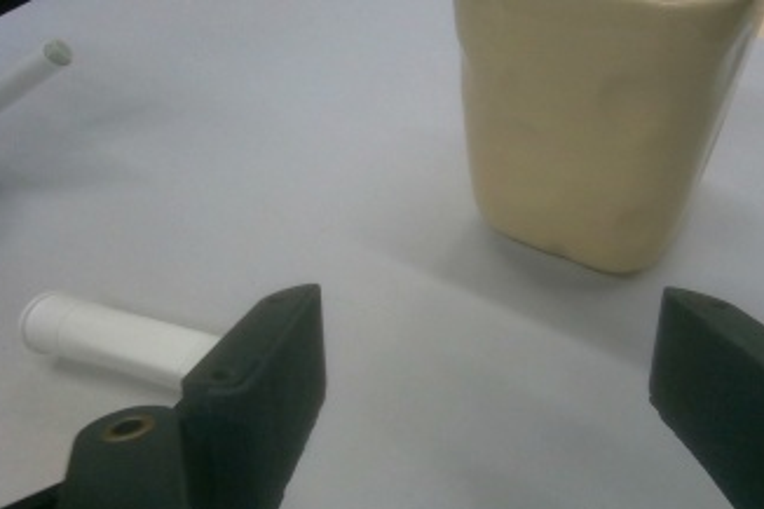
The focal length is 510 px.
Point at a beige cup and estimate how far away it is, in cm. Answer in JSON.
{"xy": [598, 76], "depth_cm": 13.9}
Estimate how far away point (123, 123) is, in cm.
32.3
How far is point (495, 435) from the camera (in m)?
0.17
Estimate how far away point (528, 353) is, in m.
0.19
